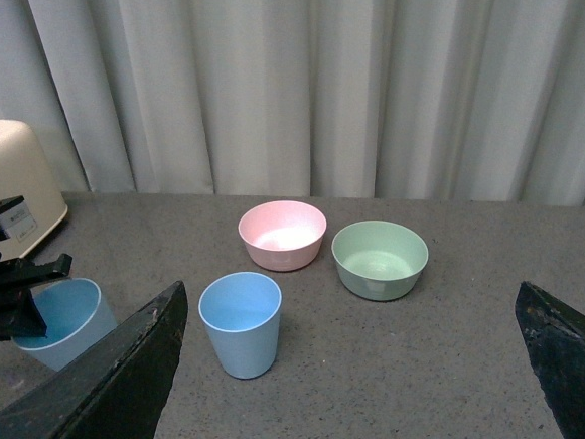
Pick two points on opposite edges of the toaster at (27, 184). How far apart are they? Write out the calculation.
Physical size ≈ 17.7 cm
Edge pixels: (27, 125), (27, 253)
Size in the image = 253 - 125 = 128 px
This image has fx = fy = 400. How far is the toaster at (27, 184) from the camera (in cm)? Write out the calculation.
Depth = focal length × physical size / size in the image = 400 × 17.7 / 128 = 55.3 cm
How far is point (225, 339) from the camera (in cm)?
34.9
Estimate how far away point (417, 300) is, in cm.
48.3
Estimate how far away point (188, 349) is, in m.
0.421
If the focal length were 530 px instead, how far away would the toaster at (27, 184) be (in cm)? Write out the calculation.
Depth = focal length × physical size / size in the image = 530 × 17.7 / 128 = 73.3 cm
